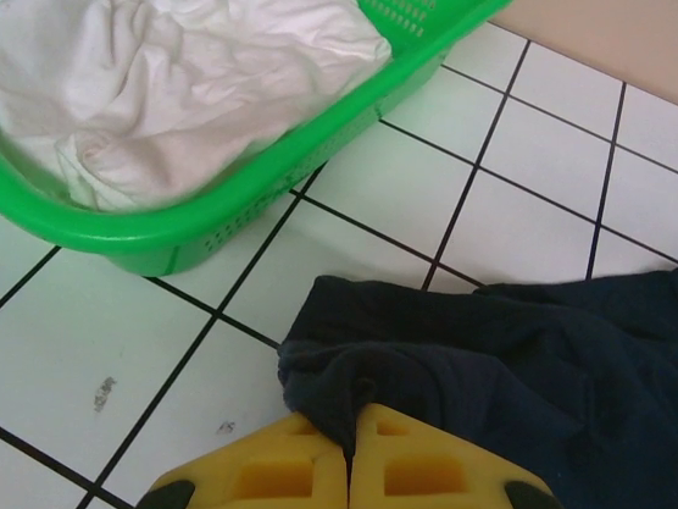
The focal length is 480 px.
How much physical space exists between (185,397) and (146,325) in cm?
4.6

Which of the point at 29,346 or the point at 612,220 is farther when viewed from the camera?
the point at 612,220

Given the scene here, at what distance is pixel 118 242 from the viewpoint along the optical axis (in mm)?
177

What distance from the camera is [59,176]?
0.706 feet

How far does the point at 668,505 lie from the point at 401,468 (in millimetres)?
246

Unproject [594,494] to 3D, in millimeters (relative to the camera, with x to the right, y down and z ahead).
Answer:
(126, 118, 237)

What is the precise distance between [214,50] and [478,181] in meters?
0.208

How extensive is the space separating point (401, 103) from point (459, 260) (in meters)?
0.148

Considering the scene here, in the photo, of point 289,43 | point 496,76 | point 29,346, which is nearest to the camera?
point 29,346

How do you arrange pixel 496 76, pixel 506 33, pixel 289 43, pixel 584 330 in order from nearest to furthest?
1. pixel 584 330
2. pixel 289 43
3. pixel 496 76
4. pixel 506 33

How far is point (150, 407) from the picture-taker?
0.777ft

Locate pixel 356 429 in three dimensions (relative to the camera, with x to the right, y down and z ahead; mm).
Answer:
(3, 29, 80)

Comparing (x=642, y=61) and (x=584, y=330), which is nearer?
(x=584, y=330)

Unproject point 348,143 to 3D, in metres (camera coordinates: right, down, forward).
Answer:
(0.007, -0.079, 0.345)

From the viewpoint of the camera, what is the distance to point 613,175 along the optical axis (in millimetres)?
390

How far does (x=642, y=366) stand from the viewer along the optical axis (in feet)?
0.904

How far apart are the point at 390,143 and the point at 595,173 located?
0.170 metres

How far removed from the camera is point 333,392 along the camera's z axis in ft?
0.293

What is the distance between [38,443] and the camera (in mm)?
220

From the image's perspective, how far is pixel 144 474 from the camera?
22.1 cm

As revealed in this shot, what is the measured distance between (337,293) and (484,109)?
9.04 inches

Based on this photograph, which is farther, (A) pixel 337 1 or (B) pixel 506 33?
(B) pixel 506 33

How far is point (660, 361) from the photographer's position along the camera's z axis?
278 millimetres
